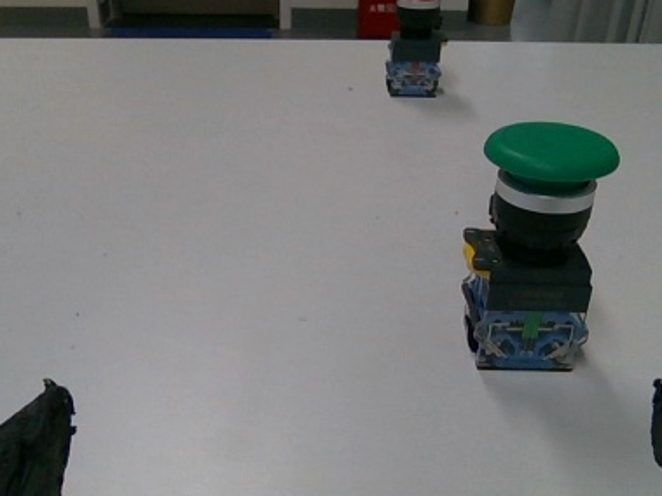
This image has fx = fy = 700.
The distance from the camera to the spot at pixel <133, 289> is 282 millimeters.
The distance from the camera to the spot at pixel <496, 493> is 200 millimeters.
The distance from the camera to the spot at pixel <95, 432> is 215 millimeters.
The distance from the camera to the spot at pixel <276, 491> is 198 millimeters.
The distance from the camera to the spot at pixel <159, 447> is 210 millimeters.
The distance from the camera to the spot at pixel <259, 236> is 321 millimeters.
